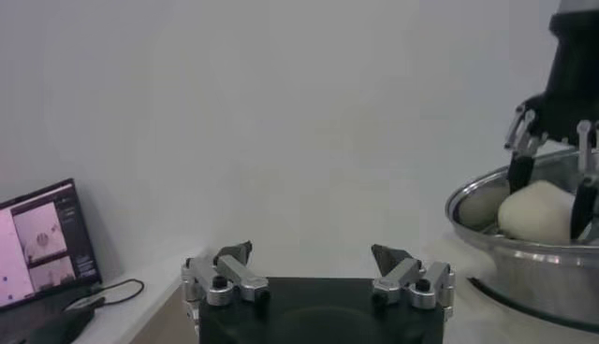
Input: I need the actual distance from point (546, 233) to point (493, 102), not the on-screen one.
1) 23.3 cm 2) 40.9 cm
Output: 2
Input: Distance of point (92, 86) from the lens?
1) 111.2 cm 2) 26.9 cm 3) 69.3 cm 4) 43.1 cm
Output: 3
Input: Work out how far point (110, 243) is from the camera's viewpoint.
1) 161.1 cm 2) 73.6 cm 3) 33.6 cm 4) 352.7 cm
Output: 2
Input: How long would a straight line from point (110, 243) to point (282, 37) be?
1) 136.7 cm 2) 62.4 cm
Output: 2
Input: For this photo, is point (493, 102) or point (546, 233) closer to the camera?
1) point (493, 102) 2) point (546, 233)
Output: 2
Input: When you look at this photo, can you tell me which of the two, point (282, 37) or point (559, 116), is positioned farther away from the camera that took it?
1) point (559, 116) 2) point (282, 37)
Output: 2
